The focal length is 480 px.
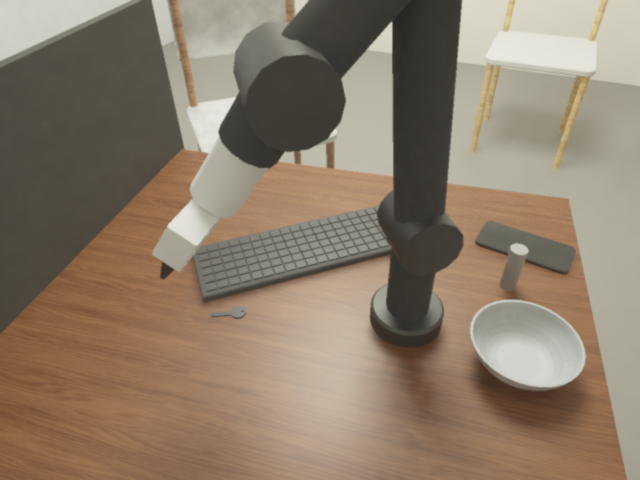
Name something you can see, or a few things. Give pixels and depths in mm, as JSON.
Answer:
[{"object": "key", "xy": [234, 313], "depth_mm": 751}, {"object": "phone", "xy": [537, 245], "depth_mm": 855}]

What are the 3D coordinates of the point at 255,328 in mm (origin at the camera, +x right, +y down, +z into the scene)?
(-98, 134, 732)

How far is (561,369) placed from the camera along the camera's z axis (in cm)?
64.6

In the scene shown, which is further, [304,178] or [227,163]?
[304,178]

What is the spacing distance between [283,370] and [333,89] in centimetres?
42.1

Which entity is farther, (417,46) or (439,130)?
(439,130)

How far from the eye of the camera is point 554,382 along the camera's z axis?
2.064ft

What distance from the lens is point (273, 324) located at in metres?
0.737

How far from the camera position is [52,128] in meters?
0.768

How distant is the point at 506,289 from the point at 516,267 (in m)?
0.050

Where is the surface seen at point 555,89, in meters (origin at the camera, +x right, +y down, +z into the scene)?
(1.424, -0.910, 2.922)

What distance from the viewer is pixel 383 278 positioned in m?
0.810

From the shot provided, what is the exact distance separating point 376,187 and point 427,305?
1.286ft

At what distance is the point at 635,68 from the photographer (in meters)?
2.899

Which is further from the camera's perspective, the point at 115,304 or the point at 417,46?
the point at 115,304

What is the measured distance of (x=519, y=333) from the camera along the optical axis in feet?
2.310

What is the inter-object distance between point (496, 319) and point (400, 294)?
158 millimetres

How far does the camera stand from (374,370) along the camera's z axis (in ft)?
2.200
